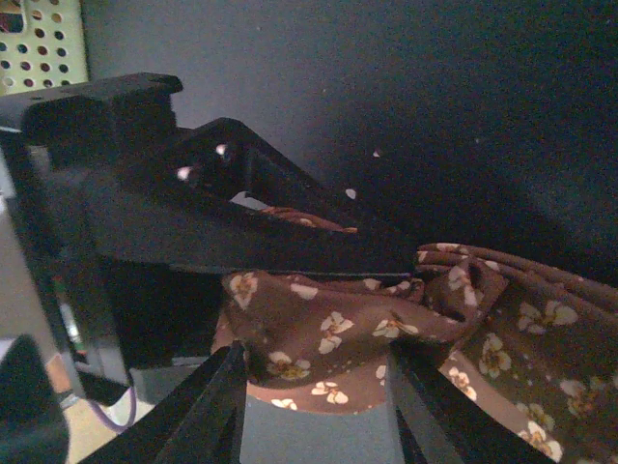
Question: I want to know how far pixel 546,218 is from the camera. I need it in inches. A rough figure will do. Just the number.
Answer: 3

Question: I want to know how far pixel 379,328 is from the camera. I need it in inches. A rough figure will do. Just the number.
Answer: 4

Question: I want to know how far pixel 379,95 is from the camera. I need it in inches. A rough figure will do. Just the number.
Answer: 4

